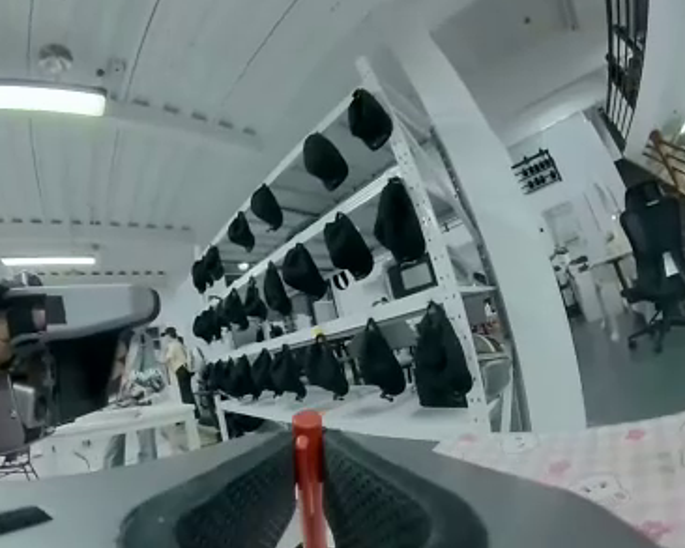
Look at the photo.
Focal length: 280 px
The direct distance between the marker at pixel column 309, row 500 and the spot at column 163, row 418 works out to 157 cm.
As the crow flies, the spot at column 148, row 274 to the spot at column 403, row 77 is 510 cm.
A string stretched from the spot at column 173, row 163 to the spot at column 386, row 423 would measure 292 cm.
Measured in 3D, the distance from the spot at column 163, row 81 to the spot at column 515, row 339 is 266 cm.
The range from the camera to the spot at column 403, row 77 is 215 cm.
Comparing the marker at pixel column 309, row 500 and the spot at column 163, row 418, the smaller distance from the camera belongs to the marker at pixel column 309, row 500.
